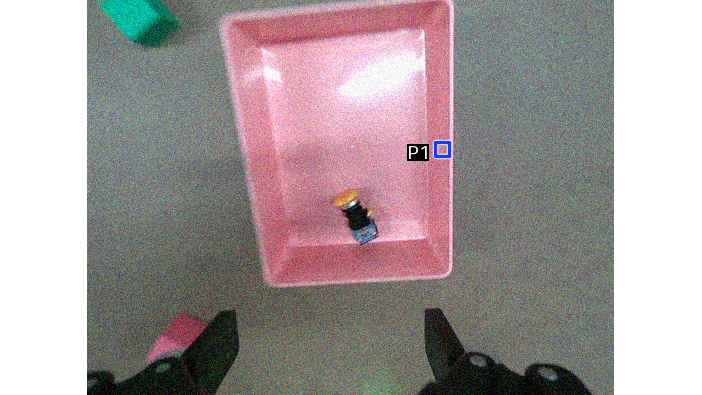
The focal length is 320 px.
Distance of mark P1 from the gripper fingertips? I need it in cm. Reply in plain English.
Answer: roughly 28.1 centimetres
